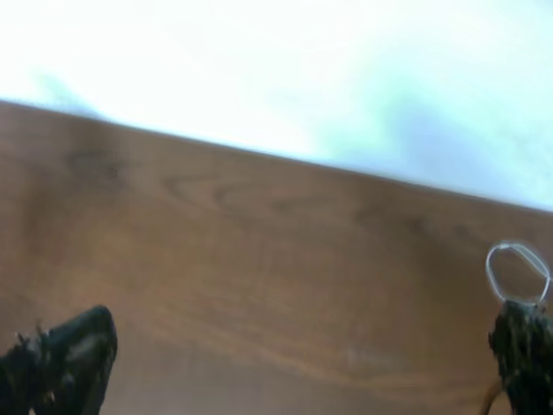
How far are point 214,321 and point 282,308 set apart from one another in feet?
0.325

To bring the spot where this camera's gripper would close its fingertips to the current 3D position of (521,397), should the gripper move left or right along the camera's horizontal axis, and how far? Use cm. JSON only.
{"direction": "right", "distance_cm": 5.0}

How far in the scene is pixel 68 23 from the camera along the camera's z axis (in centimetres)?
56.2

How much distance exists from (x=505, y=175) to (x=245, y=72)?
17.17 inches

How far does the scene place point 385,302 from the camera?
54.7 cm

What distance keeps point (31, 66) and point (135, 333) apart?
496 millimetres

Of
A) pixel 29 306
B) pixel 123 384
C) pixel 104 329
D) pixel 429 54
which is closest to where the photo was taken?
pixel 104 329

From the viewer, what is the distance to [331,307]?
0.547 metres

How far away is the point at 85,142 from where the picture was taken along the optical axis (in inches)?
28.75

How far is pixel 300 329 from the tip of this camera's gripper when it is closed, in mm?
460

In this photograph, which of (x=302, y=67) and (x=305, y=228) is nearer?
(x=302, y=67)

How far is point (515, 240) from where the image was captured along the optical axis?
593mm

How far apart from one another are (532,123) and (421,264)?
0.254 m

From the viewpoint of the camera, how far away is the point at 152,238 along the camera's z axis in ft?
2.025

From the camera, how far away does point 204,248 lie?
60.5 cm

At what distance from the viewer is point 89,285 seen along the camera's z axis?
57.9 centimetres

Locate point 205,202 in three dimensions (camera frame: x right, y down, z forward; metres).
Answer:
(-0.120, -0.009, 0.650)

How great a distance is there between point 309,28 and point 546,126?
34.1 cm

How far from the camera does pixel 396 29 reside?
0.427 m

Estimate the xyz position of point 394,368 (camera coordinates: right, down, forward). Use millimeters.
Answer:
(161, 219, 500)

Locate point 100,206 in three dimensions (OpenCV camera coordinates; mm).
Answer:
(-298, -1, 653)

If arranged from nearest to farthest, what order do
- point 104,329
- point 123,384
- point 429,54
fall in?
1. point 104,329
2. point 429,54
3. point 123,384

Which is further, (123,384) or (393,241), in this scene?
(393,241)

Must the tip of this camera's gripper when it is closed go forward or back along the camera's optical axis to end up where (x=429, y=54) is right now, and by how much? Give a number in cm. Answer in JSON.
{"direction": "forward", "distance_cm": 34.7}

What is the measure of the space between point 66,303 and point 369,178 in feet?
1.719

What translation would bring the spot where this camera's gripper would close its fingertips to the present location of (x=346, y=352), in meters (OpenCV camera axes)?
(0.092, 0.166, 0.419)

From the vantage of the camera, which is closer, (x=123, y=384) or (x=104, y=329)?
(x=104, y=329)
